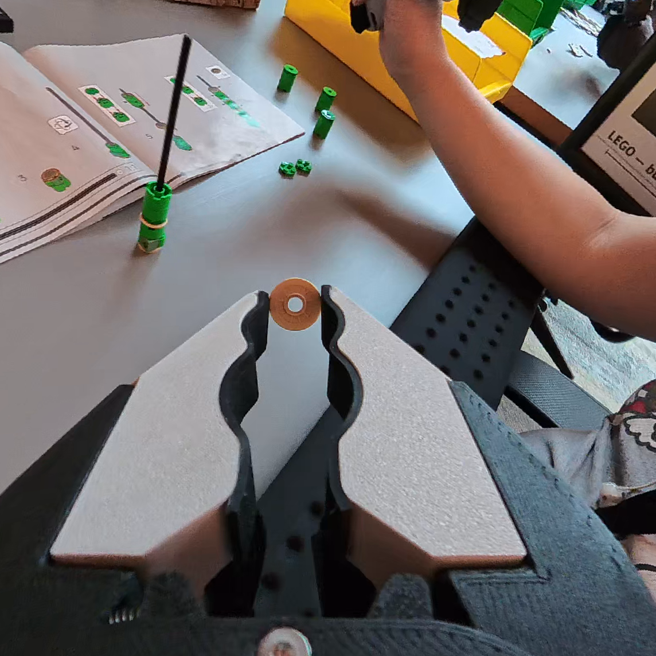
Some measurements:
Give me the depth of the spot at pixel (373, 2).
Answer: Around 43.9 cm.
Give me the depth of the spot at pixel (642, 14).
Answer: Around 94.2 cm.
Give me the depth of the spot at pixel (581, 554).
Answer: Around 6.6 cm.
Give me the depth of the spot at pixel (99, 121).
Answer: Around 35.5 cm.
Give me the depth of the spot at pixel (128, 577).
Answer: Around 6.0 cm.
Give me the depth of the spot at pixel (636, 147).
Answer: Around 64.5 cm.
